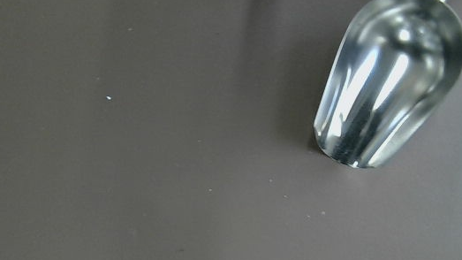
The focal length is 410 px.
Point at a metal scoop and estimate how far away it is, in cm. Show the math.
Pixel: (401, 53)
Edges: (343, 38), (455, 81)
Size in pixels = sqrt((455 - 343)^2 + (81 - 38)^2) = 120 px
True size: about 9.7 cm
Depth = focal length * true size / size in pixels = 410 * 9.7 / 120 = 33.1 cm
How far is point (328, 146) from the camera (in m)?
0.353
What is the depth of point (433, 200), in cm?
36.5
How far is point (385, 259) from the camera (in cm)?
36.3
